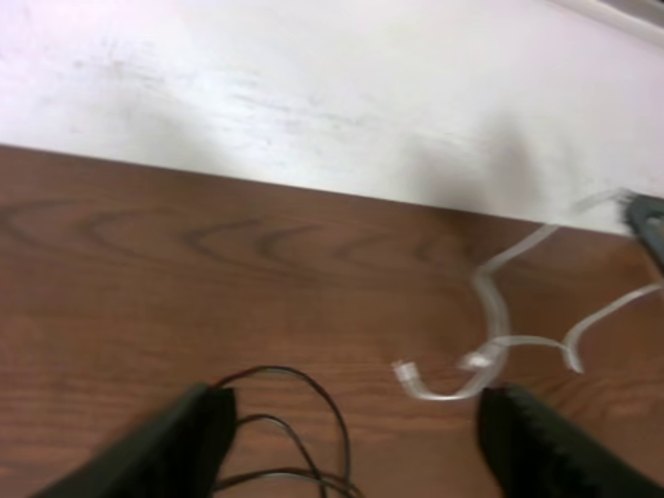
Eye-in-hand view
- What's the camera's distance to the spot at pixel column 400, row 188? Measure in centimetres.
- 69.7 cm
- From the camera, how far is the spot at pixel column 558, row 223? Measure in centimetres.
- 84.1 cm
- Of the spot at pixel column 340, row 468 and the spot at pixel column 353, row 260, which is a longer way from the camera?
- The spot at pixel column 353, row 260
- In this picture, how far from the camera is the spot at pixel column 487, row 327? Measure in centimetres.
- 66.3 cm
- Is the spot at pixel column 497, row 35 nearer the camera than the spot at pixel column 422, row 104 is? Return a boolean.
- True
